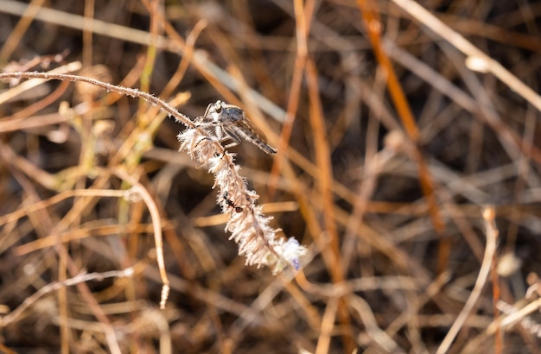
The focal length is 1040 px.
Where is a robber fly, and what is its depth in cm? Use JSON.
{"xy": [233, 125], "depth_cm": 19.3}
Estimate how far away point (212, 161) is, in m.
0.185
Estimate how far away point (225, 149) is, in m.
0.186
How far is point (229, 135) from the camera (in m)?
0.193
